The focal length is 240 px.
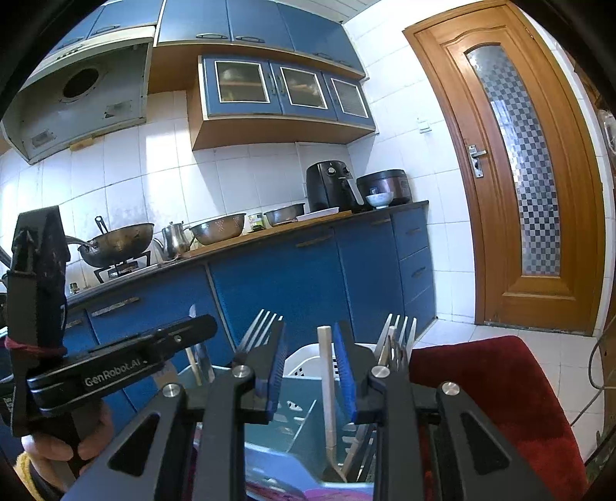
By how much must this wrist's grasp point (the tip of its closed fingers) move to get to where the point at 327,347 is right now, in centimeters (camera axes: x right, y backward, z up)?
(1.0, -1.1, -1.2)

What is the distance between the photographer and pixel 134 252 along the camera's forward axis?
0.661 m

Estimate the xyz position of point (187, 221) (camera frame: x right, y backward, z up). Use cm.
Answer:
(-58.0, -101.2, 22.1)

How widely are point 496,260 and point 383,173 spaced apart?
0.819 m

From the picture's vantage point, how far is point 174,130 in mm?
928

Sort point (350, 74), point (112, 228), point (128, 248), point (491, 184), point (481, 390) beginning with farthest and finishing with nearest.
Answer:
1. point (350, 74)
2. point (491, 184)
3. point (112, 228)
4. point (128, 248)
5. point (481, 390)

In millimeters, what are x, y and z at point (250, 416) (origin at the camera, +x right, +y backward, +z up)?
(-20, -68, -51)

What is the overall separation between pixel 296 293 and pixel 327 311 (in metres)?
0.153

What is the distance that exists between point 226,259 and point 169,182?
26.18 inches

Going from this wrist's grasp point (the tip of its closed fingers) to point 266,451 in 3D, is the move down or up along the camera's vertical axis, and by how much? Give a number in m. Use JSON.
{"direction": "down", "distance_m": 0.057}

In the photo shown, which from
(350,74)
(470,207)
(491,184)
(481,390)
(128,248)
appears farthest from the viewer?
(350,74)

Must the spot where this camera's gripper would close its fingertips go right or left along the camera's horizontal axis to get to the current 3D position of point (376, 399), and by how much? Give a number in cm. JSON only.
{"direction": "right", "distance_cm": 2.2}

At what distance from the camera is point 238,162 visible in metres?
1.152

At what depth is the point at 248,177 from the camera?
119.0cm

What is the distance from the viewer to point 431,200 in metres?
1.261

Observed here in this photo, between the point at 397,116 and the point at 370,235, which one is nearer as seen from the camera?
the point at 370,235

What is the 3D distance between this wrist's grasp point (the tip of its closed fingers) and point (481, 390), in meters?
0.268

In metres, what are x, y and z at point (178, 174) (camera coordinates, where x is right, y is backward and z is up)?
(-0.640, -0.972, 0.461)

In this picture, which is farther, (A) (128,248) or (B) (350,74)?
(B) (350,74)

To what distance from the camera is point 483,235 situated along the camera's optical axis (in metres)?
1.043

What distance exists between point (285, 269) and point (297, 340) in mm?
248

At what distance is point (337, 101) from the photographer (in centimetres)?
114.1

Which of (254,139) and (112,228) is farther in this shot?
(254,139)

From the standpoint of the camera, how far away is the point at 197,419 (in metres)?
0.066

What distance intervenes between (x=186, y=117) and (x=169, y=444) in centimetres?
139.0

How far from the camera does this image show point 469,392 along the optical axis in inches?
8.72

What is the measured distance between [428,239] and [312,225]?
91.3cm
